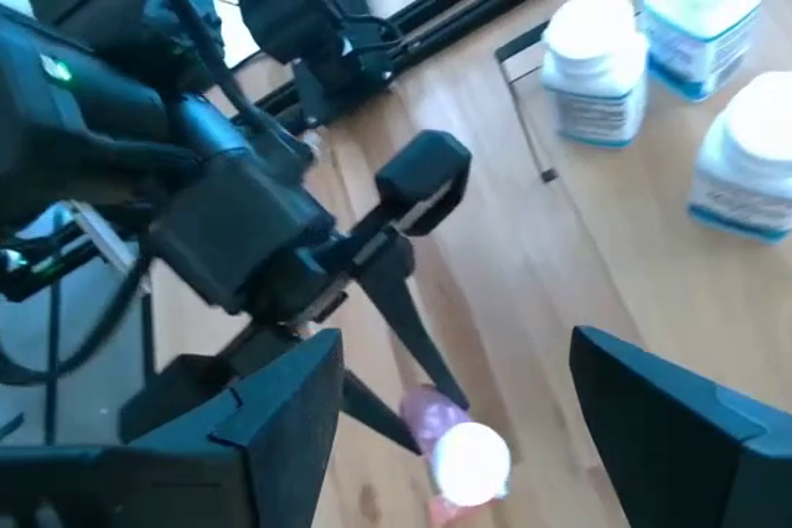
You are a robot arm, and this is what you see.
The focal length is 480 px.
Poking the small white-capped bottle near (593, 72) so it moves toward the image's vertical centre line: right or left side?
right
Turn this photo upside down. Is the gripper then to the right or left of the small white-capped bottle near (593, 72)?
right
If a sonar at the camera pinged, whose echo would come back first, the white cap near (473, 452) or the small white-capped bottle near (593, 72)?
the white cap
